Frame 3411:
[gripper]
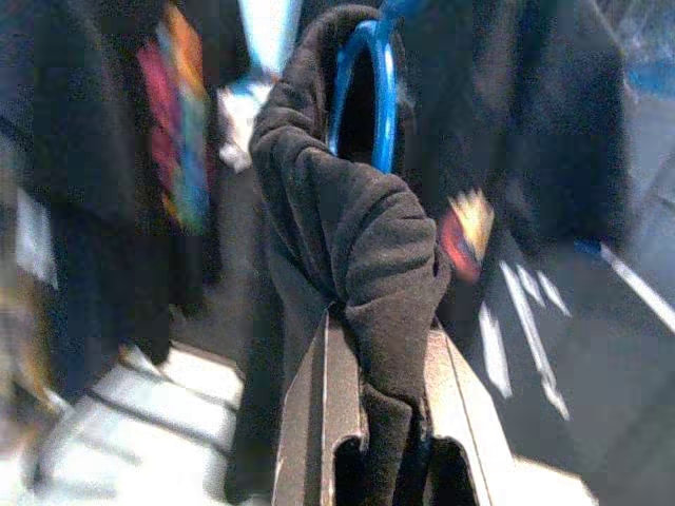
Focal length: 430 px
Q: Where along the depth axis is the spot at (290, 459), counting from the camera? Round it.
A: Approximately 6 centimeters.
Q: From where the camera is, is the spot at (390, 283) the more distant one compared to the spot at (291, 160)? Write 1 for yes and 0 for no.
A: 0
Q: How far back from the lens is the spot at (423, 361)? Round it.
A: Approximately 7 centimeters.
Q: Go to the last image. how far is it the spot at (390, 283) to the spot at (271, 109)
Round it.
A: Approximately 8 centimeters.
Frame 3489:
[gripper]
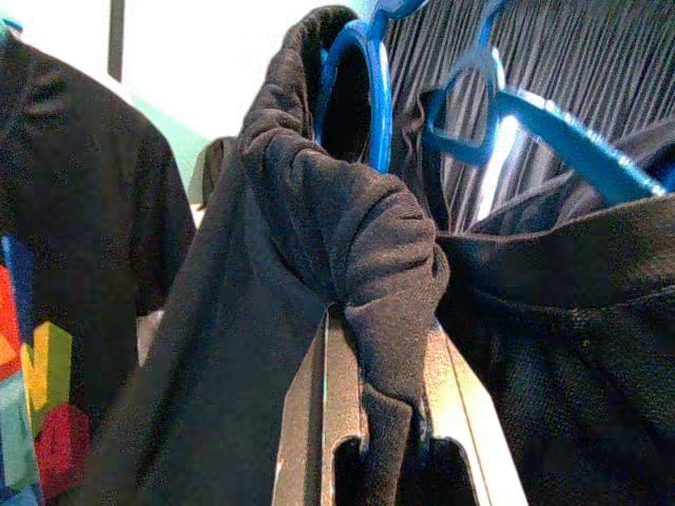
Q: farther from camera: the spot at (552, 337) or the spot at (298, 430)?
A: The spot at (552, 337).
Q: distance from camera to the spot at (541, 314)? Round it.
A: Approximately 9 centimeters.
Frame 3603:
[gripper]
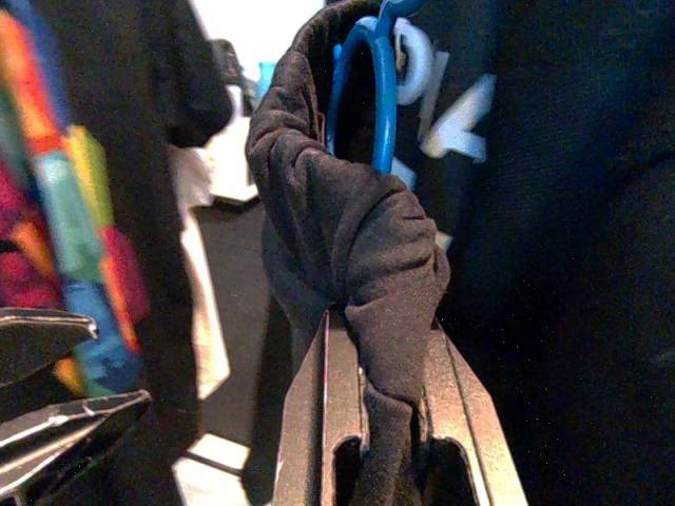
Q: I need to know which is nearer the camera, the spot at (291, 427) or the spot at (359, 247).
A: The spot at (291, 427).
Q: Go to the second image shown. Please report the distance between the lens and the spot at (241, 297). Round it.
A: Approximately 14 centimeters.
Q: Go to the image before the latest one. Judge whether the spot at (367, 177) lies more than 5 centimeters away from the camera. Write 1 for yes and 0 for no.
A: 1
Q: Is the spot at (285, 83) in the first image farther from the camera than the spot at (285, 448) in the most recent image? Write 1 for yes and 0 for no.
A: 1
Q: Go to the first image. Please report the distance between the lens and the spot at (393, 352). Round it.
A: Approximately 7 centimeters.
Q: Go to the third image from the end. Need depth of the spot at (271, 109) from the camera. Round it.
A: Approximately 14 centimeters.
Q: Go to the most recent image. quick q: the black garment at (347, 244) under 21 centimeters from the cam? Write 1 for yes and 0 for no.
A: 1
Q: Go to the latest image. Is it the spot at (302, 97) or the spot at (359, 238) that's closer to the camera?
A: The spot at (359, 238).
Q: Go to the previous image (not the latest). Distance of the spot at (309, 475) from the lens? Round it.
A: Approximately 6 centimeters.
